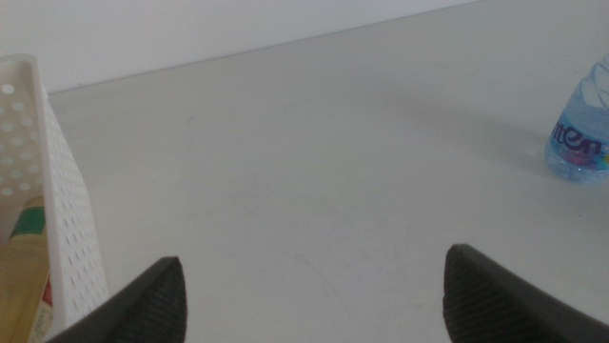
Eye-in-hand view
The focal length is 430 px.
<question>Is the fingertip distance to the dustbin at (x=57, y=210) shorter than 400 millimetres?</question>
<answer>Yep</answer>
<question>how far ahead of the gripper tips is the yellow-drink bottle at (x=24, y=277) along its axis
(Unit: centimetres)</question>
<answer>15.1 centimetres</answer>
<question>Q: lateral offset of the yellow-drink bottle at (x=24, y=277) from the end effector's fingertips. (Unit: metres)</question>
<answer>Left by 0.196 metres</answer>
